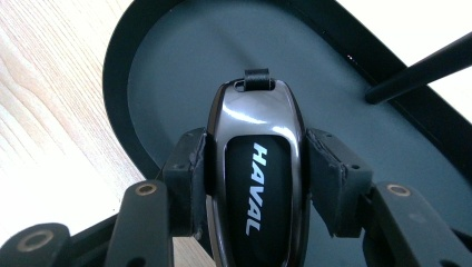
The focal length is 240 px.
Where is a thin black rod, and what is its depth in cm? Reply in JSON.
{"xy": [418, 69], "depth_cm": 12.2}
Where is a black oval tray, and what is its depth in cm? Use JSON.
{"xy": [184, 50], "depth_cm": 17.8}
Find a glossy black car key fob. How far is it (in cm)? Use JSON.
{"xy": [262, 167], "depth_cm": 8.2}
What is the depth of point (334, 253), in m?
0.15
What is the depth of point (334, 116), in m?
0.17
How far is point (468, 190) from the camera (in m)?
0.15
